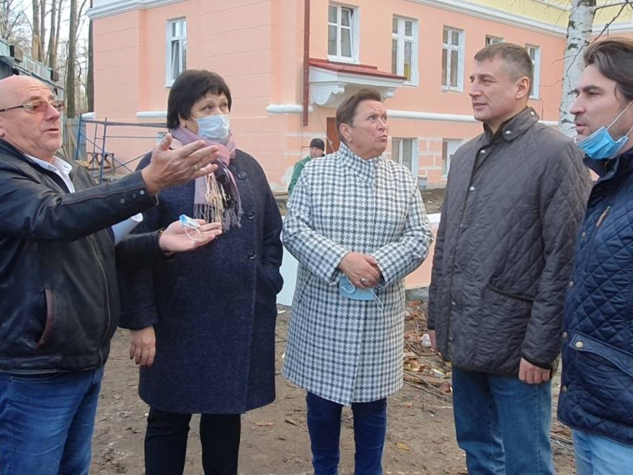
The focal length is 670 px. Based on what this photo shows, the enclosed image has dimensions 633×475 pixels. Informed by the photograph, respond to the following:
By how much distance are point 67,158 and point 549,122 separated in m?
22.2

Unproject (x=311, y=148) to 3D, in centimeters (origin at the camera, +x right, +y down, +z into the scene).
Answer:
(-7, -126, 948)

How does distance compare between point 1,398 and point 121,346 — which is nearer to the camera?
point 1,398

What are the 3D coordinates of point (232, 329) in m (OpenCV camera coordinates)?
(-0.36, 0.40, 2.95)

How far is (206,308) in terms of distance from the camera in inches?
115

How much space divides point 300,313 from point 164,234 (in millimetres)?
882

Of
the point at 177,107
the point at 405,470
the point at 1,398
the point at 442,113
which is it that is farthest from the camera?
the point at 442,113

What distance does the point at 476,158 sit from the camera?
9.14 ft

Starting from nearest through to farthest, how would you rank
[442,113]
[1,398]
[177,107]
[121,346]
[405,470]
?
1. [1,398]
2. [177,107]
3. [405,470]
4. [121,346]
5. [442,113]

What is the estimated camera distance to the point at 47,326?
2246 millimetres

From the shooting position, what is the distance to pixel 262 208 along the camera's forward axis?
311 centimetres

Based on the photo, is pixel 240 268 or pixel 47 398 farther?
pixel 240 268

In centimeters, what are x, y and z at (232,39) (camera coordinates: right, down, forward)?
(-206, -488, 1681)

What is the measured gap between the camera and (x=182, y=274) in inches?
114

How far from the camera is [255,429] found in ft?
13.9

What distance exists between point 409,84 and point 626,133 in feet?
54.6

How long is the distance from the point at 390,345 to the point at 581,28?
22.5ft

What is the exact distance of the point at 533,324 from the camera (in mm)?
2431

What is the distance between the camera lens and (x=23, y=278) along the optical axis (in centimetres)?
227

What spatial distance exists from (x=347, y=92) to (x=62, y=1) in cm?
2503

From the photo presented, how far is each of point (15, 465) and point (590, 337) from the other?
1.94 m

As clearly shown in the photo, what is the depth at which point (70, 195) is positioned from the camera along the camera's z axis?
2213 millimetres
